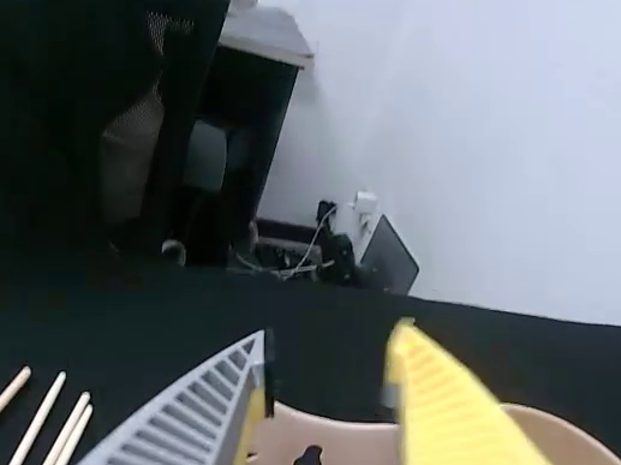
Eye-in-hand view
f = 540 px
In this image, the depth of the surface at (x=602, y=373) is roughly 22.7 inches.
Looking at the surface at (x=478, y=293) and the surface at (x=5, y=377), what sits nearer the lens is the surface at (x=5, y=377).
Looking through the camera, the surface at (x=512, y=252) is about 42.0 inches away.
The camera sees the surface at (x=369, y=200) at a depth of 65.5 inches.
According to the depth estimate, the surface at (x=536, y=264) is 39.5 inches from the camera.
